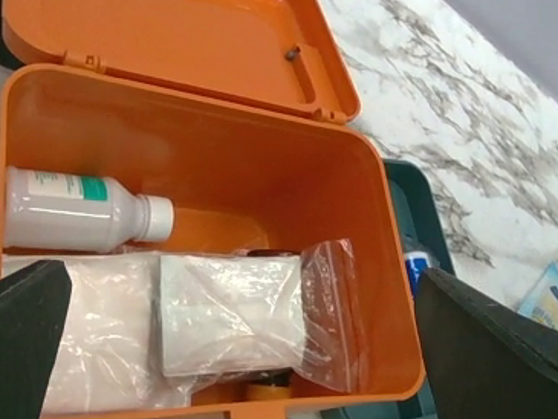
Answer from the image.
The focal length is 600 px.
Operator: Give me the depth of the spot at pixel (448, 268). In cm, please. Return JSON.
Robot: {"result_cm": 51.5}
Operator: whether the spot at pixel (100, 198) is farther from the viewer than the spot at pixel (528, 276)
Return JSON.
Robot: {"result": false}
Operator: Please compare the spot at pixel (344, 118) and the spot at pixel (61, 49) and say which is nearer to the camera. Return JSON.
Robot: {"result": "spot at pixel (61, 49)"}
